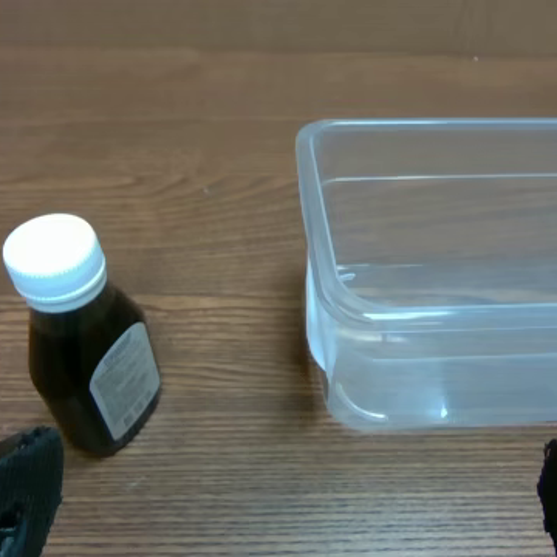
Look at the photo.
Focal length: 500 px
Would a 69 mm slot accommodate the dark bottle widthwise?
Yes

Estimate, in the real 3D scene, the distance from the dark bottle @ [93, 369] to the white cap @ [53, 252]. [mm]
50 mm

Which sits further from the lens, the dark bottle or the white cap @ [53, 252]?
The dark bottle

